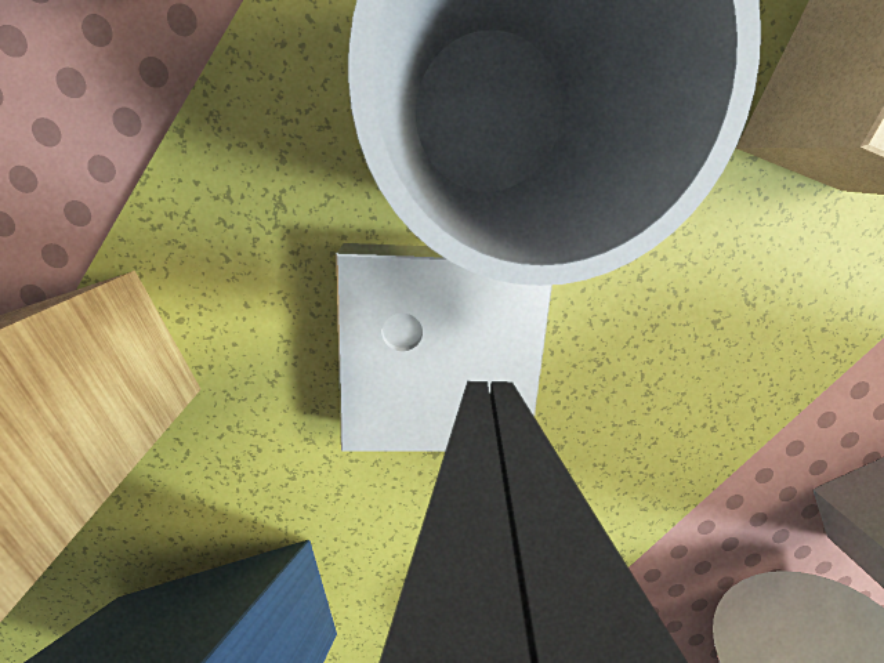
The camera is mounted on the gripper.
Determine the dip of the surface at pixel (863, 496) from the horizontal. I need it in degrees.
90°
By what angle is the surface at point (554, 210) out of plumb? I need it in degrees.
7°
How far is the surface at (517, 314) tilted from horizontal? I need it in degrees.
0°
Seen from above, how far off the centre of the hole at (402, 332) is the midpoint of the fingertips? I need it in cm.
1.9 cm
